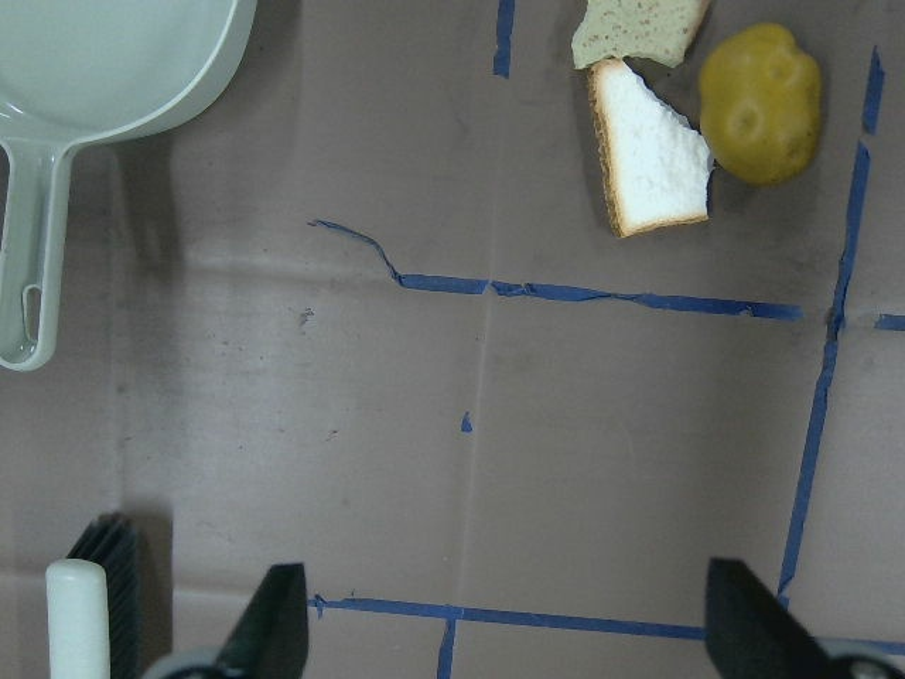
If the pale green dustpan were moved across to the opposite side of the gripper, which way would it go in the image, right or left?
right

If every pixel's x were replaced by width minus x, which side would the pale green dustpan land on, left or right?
right

